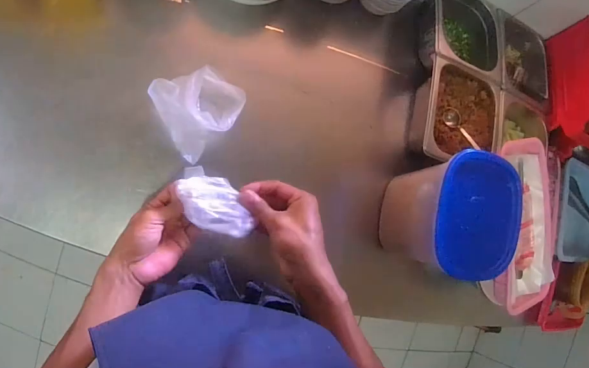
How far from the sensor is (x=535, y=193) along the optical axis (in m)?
0.606

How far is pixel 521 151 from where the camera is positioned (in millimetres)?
584

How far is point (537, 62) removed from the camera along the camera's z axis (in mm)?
718

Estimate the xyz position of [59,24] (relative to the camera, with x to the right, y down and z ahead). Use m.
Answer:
(-0.372, -0.255, 0.514)

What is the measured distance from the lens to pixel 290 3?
67.6 centimetres

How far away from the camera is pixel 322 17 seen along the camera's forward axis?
0.700 m

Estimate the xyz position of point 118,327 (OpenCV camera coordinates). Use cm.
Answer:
(-14.2, 12.9, 30.0)

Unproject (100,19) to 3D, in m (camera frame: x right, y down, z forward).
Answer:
(-0.304, -0.262, 0.533)

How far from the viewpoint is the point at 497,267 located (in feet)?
1.687

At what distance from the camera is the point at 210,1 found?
23.97 inches

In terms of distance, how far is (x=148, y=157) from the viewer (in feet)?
1.796

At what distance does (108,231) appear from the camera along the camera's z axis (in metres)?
0.528
